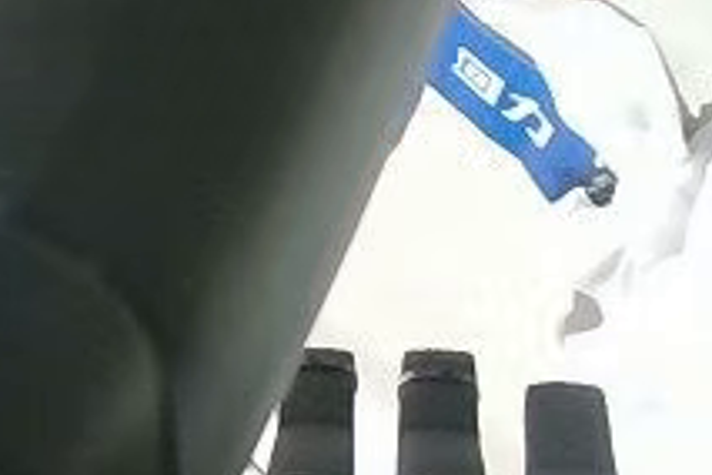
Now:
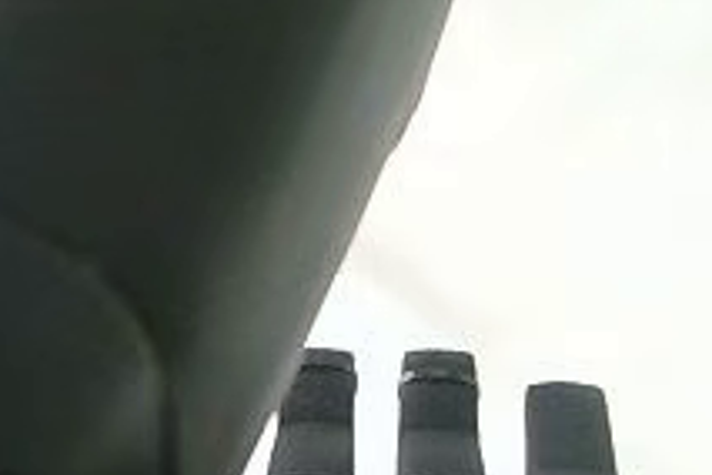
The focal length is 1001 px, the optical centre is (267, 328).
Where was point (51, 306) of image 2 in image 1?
on the gripper
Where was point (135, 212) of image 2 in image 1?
on the gripper
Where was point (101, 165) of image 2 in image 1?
on the gripper
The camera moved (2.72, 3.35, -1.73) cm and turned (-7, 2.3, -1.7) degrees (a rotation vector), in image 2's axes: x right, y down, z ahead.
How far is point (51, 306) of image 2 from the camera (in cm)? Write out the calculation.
In image 1: it moves with the camera, so can't triangulate
Estimated depth ≈ 5.3 cm
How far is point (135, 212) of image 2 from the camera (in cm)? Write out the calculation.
In image 1: it moves with the camera, so can't triangulate
Estimated depth ≈ 5.6 cm
